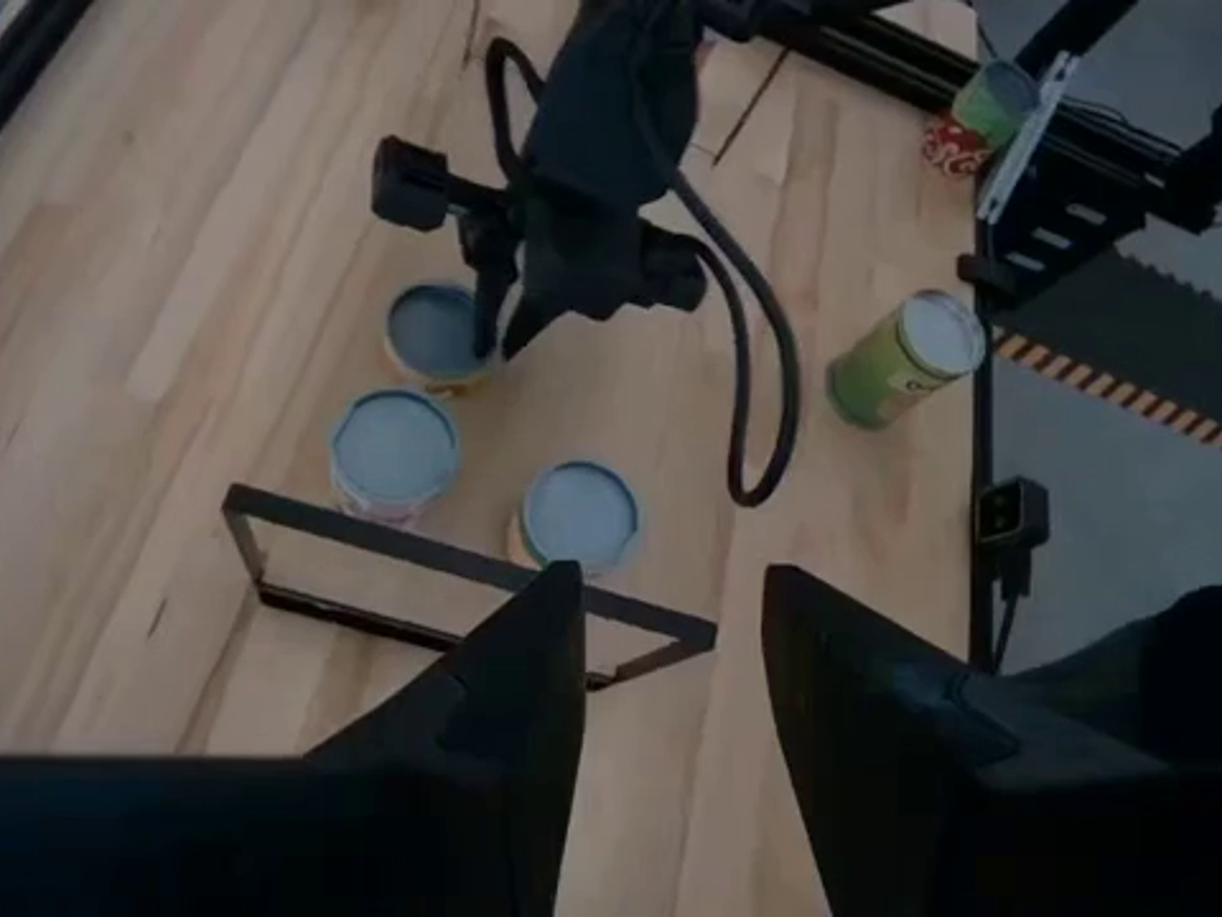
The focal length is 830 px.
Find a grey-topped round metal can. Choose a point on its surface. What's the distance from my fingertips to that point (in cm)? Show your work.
Where the fingertips would meet: at (690, 610), depth ≈ 11.0 cm
Grey-topped round metal can: at (576, 520), depth ≈ 44.2 cm
Ahead = object depth − fingertip depth = 44.2 − 11.0 = 33.2 cm
Right of the fingertips ≈ -3.0 cm
Down from the fingertips ≈ 1.0 cm
Straight-line distance = √(ahead² + right² + down²) = √(33.2² + (-3.0)² + 1.0²) = 33.4 cm
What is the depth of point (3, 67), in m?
0.520
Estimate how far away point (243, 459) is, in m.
0.487
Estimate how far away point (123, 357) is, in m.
0.486
